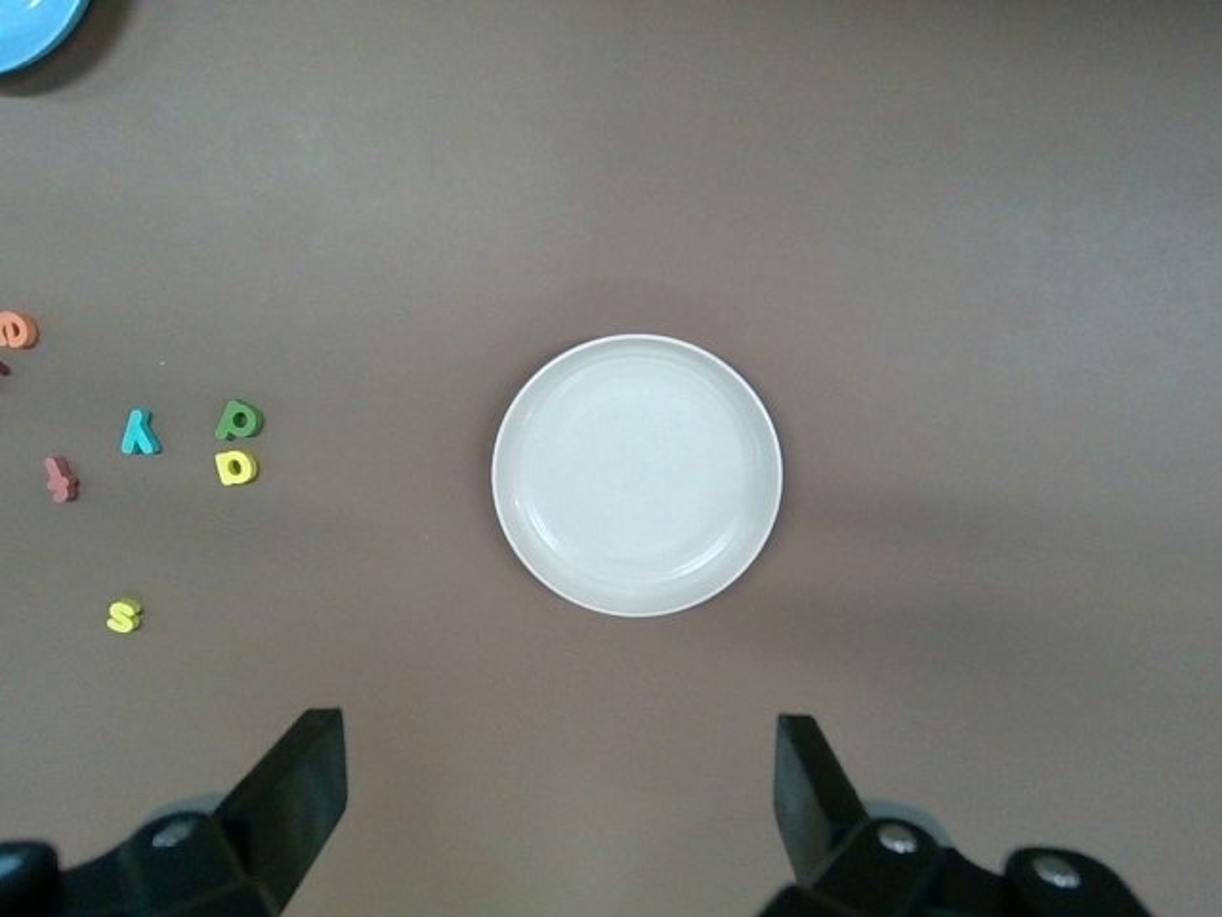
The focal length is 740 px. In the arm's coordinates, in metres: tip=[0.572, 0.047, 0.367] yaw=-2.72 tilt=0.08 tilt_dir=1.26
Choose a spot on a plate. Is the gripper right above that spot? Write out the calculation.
Plate: at (638, 449)
Spot straight below the gripper: (623, 455)
Gap right in the image ~ 0.011 m
Gap up in the image ~ 0.004 m
Image right, in the arm's axes = (cos(yaw), sin(yaw)) = (cos(-2.72), sin(-2.72)) = (-0.912, -0.409)
Image up, in the arm's axes = (-sin(yaw), cos(yaw)) = (0.409, -0.912)
Move = gap right * image right + gap up * image up = 0.011 * (-0.912, -0.409) + 0.004 * (0.409, -0.912) = (-0.008, -0.008) m
Goal = tip + move = (0.572, 0.047) + (-0.008, -0.008) = (0.564, 0.039) m
Distance to move = sqrt((-0.008)**2 + (-0.008)**2) = 0.011 m
Lined up (within 0.02 m)? 0.011 < 0.02, so yes
